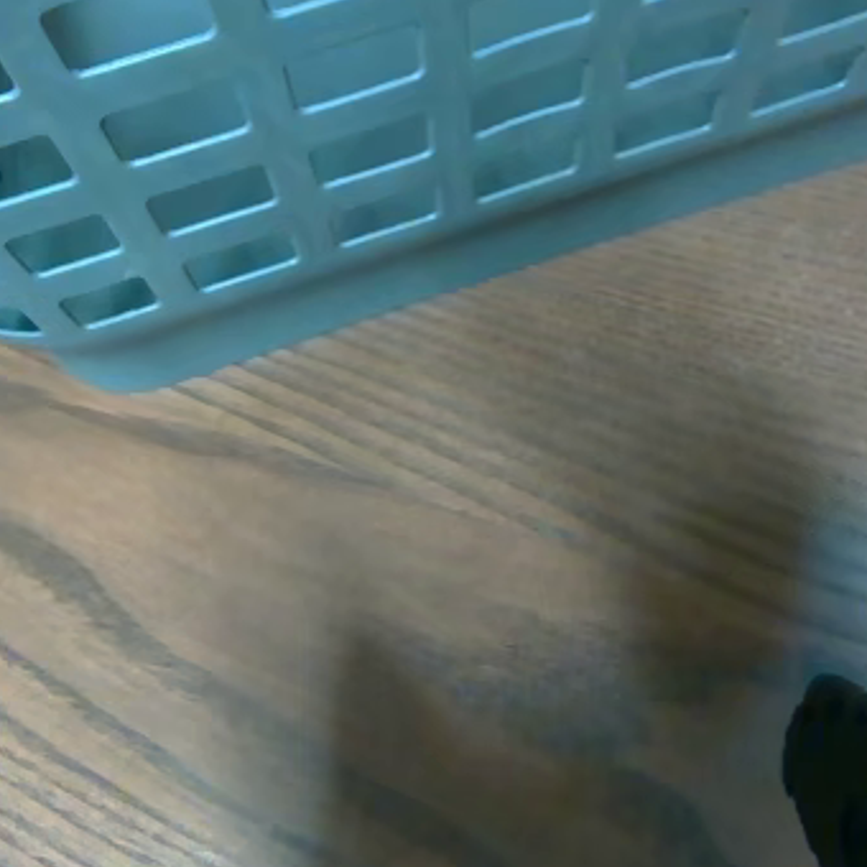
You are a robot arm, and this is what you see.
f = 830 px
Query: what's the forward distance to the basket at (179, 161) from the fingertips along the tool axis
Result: 3.8 inches
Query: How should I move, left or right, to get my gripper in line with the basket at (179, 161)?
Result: left
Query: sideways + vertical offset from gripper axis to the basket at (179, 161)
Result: left 1.5 inches, up 1.9 inches
